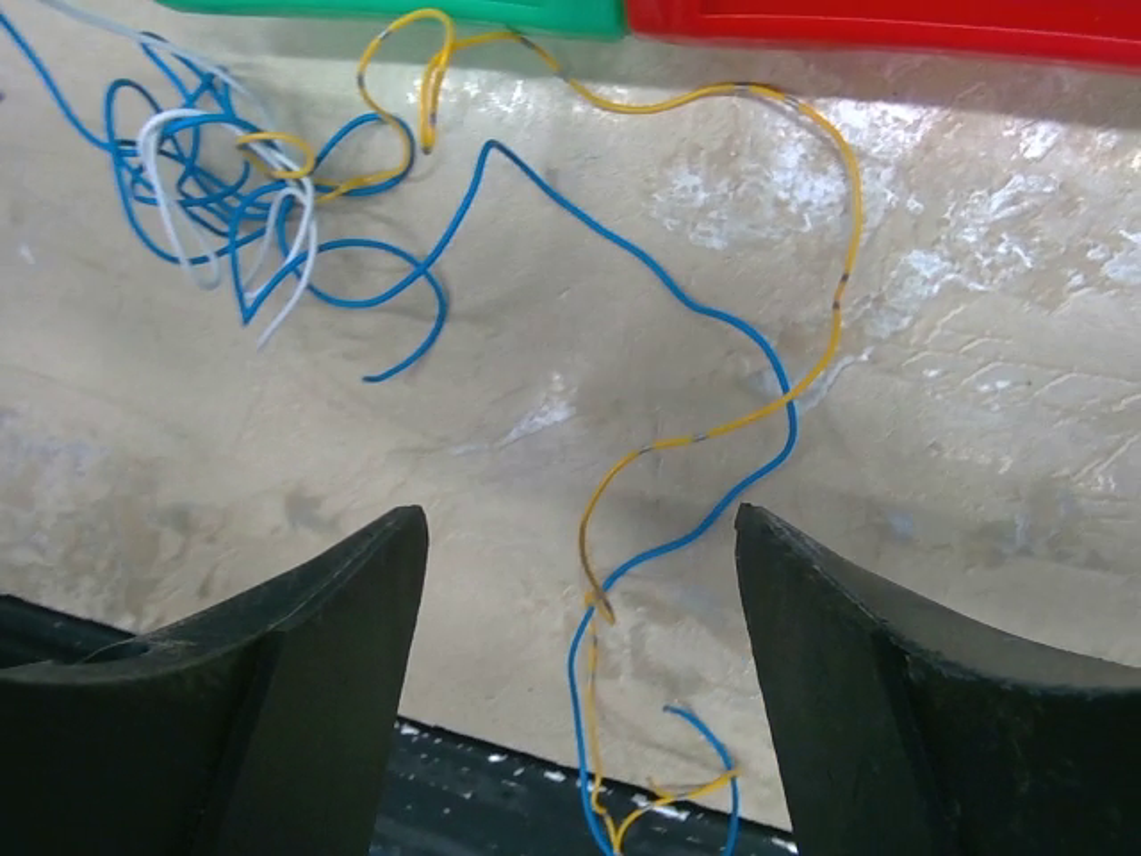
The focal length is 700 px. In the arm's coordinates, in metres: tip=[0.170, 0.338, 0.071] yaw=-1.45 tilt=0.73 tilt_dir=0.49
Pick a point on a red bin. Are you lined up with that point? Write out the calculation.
Red bin: pixel (1088, 31)
Going straight down, the gripper lands at: (640, 464)
Error right in the image ≈ 0.089 m
Error up in the image ≈ 0.093 m
Image right, in the arm's axes = (cos(yaw), sin(yaw)) = (cos(-1.45), sin(-1.45)) = (0.121, -0.993)
Image up, in the arm's axes = (-sin(yaw), cos(yaw)) = (0.993, 0.121)
Move = error right × image right + error up × image up = 0.089 × (0.121, -0.993) + 0.093 × (0.993, 0.121) = (0.103, -0.077) m
Target = tip + move = (0.170, 0.338) + (0.103, -0.077) = (0.273, 0.261) m
Distance to move = √(0.103² + (-0.077)²) = 0.129 m
Lined up (within 0.02 m)? 0.129 ≥ 0.02, so no
